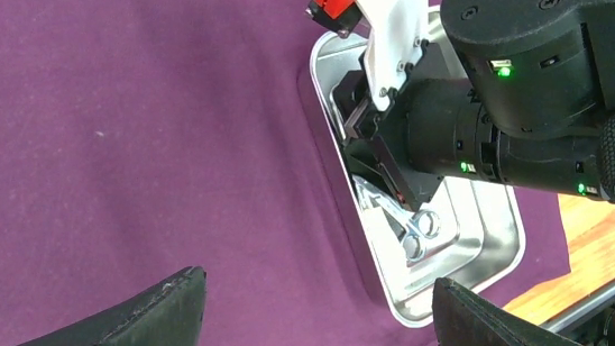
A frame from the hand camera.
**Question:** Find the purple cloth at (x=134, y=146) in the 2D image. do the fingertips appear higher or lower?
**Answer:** Lower.

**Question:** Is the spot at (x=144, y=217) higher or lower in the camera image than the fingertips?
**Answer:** Higher.

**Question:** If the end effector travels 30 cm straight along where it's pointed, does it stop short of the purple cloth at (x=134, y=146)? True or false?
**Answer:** False.

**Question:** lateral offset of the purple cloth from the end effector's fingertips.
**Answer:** Left by 13.0 cm.

